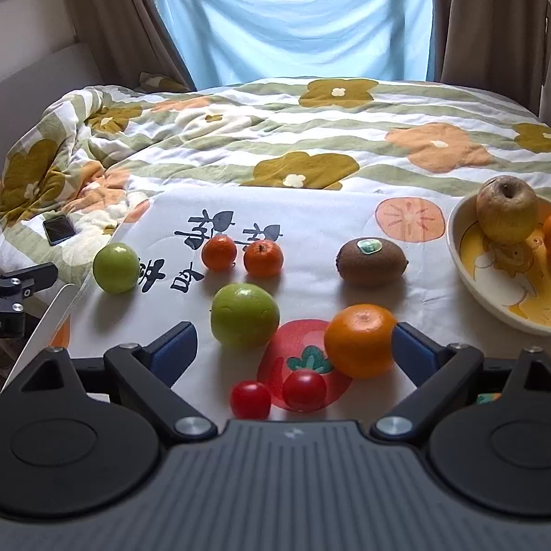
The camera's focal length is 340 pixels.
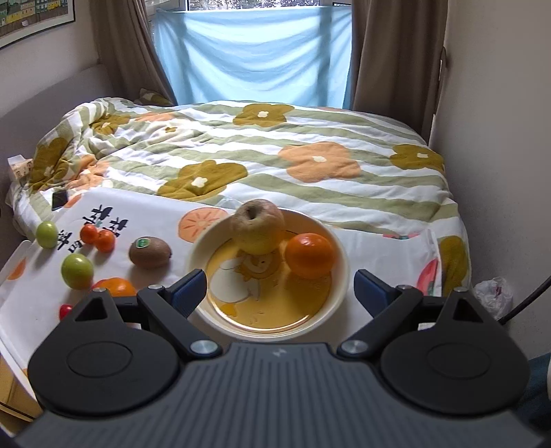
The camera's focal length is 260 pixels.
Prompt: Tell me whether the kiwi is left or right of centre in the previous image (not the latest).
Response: right

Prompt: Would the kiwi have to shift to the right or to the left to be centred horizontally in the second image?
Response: right

